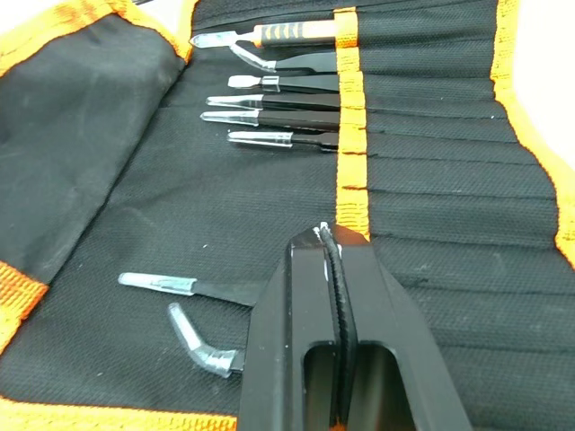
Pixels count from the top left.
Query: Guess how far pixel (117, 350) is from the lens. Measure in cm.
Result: I'd say 9.3cm.
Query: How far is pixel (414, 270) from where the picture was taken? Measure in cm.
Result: It's 10.0cm away.
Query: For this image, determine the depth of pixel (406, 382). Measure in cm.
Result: I'd say 5.2cm.
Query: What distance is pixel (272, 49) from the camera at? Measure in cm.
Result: Around 17.6cm.
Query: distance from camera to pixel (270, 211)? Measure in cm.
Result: Around 11.8cm.
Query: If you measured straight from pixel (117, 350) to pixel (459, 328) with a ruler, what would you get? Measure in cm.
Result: My estimate is 8.9cm.
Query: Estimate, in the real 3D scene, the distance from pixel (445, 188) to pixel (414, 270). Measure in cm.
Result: Best guess: 3.2cm.
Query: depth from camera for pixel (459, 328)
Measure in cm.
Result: That's 9.0cm.
